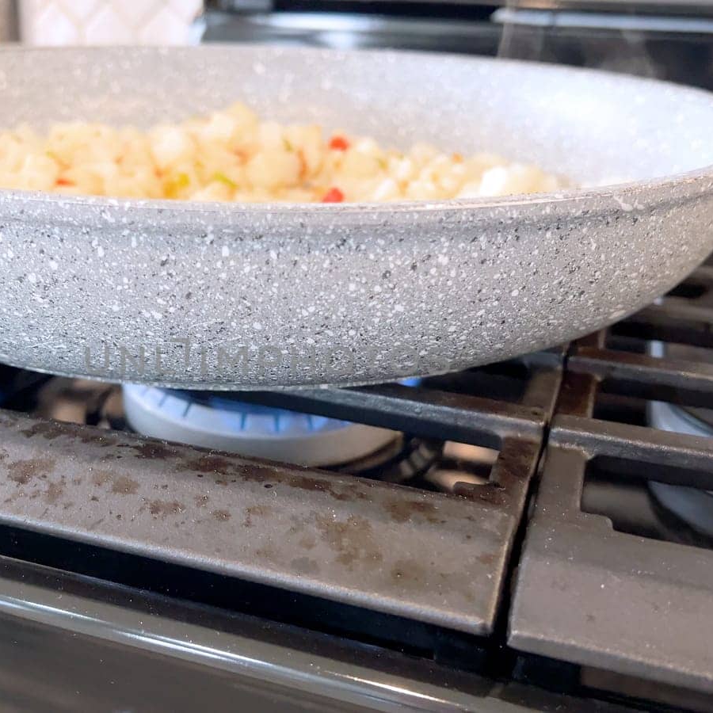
**Tell me the distance from the viewpoint to the spot at pixel (493, 417). Reply in plain English.**
Maybe 33.1 centimetres.

**From the camera, how far is the spot at pixel (197, 528)? Reply in plain English.**
28.5 centimetres or so.

**camera to the burner cap at (249, 428) distance pls
Reply in plain English.**
I'd say 36.1 centimetres.

**camera to the spot at pixel (412, 224) distance pls
Reply in plain English.**
Approximately 26.0 centimetres.

**Tell me the distance from the viewpoint to the spot at pixel (304, 220). Reply in plain English.**
That's 25.8 centimetres.

